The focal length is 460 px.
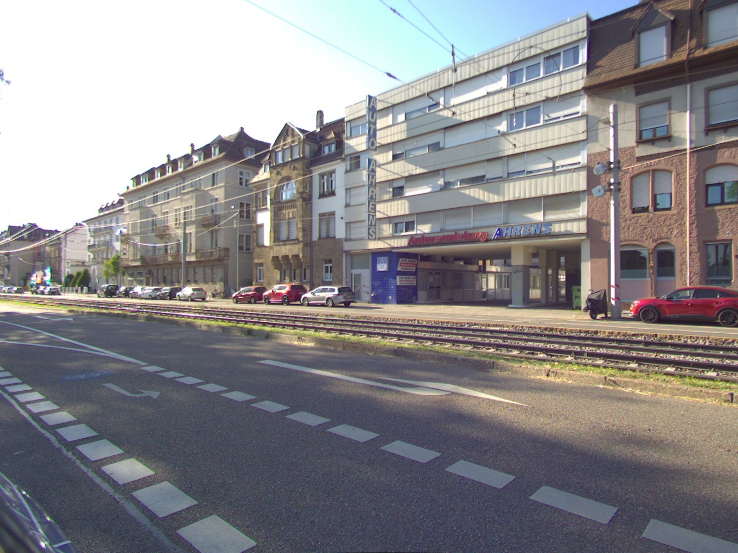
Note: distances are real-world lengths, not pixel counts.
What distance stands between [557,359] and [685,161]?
17717 millimetres

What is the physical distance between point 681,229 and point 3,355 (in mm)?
25573

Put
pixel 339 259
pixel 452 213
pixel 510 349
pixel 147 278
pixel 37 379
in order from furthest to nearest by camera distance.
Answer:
pixel 147 278 > pixel 339 259 > pixel 452 213 > pixel 510 349 > pixel 37 379

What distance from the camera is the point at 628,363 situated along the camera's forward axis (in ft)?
29.6

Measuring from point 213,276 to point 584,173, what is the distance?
139ft

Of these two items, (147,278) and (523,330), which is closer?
(523,330)

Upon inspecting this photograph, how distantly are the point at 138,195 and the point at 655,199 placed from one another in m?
69.2

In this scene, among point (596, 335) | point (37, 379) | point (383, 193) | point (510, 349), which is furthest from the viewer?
point (383, 193)

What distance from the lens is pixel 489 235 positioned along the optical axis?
94.0 ft

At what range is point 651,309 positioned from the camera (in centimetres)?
1846

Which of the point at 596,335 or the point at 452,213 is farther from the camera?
the point at 452,213

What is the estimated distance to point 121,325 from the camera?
15740mm

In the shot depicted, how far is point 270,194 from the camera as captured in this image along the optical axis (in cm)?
4427

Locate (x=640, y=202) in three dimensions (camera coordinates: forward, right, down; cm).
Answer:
(2293, 1389, -370)

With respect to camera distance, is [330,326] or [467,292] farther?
[467,292]

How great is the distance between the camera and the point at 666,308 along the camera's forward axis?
18.0 meters

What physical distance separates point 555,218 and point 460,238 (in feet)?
20.4

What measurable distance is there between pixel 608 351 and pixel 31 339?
14115 mm

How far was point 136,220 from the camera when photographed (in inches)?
2702

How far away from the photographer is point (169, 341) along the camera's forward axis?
11.4 m

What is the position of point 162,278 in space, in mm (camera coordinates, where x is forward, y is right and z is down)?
(64209, -28193, 195)

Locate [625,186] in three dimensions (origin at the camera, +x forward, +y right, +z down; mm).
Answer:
(23258, 13286, -4512)

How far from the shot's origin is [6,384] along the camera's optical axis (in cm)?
690
